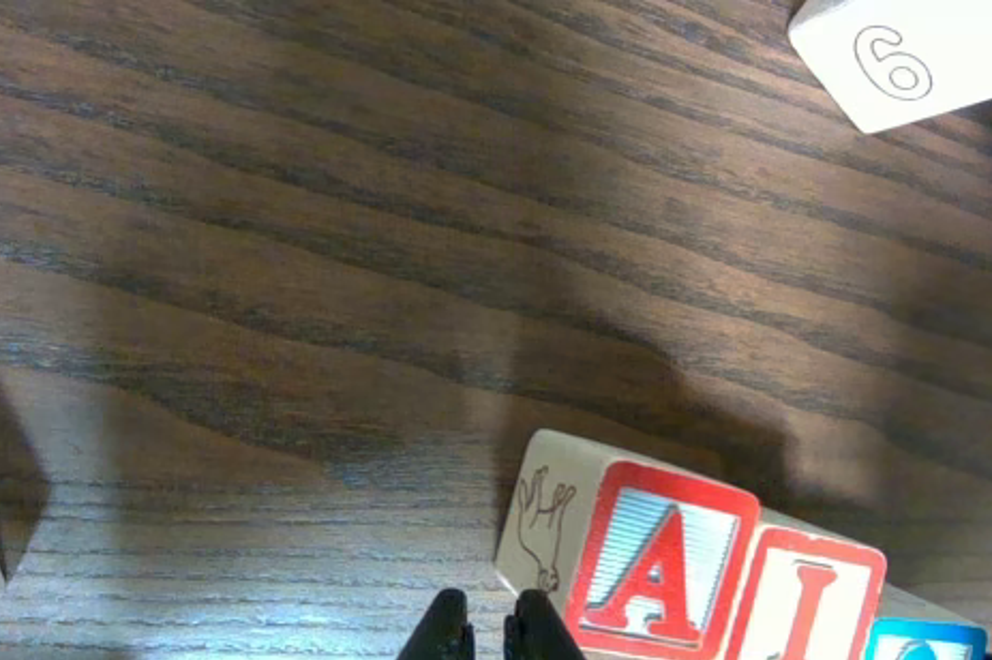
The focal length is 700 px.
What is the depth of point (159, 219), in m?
0.107
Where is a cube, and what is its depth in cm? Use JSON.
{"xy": [624, 538], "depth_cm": 10.4}
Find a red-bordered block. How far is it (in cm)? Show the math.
Position in the image: (663, 558)
Endpoints: (636, 655), (685, 477)
Apparent size = sqrt((685 - 636)^2 + (655 - 477)^2) = 185 px
Physical size: about 2.8 cm
Depth = focal length * physical size / apparent size = 700 * 2.8 / 185 = 10.6 cm
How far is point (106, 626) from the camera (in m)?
0.110
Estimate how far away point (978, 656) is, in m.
0.129
